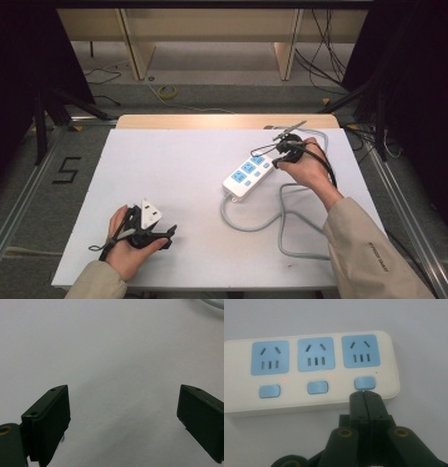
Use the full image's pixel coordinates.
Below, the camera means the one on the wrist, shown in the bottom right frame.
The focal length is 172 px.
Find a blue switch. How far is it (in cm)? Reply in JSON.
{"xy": [364, 383], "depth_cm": 15.2}
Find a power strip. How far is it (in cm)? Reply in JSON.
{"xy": [304, 372], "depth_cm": 15.4}
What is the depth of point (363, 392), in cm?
12.5
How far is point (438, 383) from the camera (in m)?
0.19
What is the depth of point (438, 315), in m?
0.21
